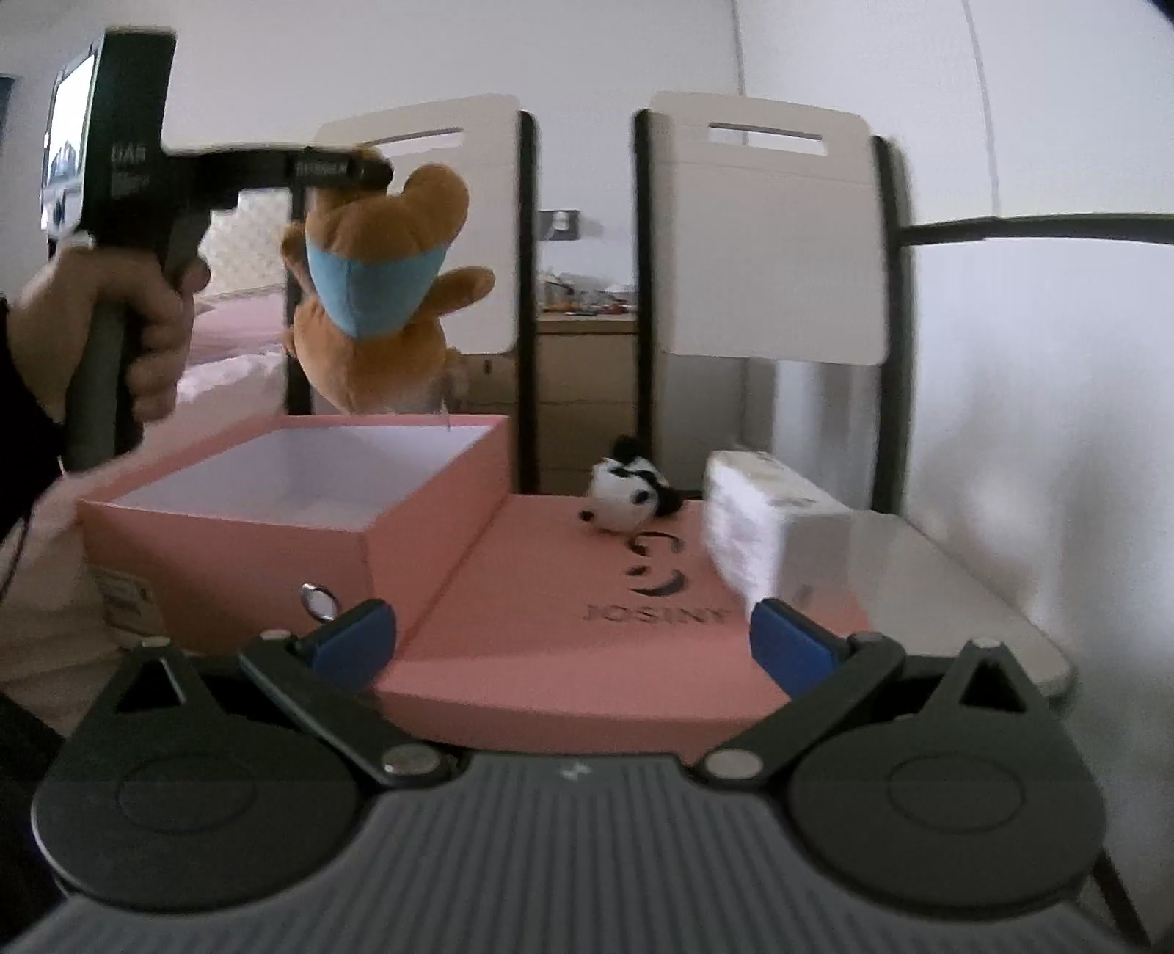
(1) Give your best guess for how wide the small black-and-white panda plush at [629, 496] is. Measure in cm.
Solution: approximately 7.9 cm
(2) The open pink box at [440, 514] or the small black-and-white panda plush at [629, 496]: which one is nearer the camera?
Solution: the open pink box
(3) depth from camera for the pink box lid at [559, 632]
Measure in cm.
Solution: approximately 33.8 cm
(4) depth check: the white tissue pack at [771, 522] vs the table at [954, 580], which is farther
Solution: the table
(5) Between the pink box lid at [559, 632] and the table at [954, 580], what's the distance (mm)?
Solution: approximately 394 mm
